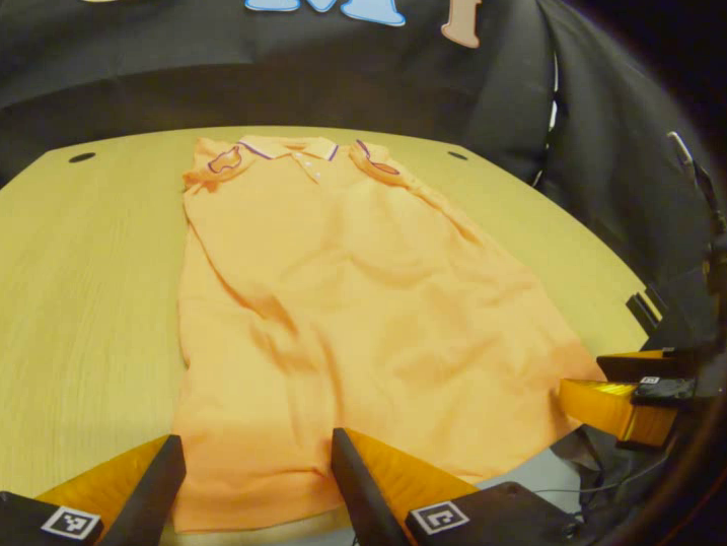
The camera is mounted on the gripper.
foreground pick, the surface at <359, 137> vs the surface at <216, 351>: surface at <216, 351>
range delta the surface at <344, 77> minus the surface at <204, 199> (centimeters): 32.2
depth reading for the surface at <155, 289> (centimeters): 22.0
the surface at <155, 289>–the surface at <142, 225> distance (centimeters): 11.7
